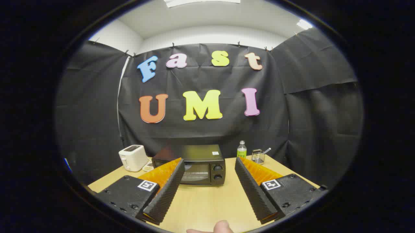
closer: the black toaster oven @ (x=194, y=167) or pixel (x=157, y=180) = pixel (x=157, y=180)
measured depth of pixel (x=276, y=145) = 929 mm
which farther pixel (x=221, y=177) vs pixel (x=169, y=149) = pixel (x=169, y=149)
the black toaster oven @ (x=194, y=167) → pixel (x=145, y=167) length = 451 mm
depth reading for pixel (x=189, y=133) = 929 mm
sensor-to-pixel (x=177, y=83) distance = 961 mm
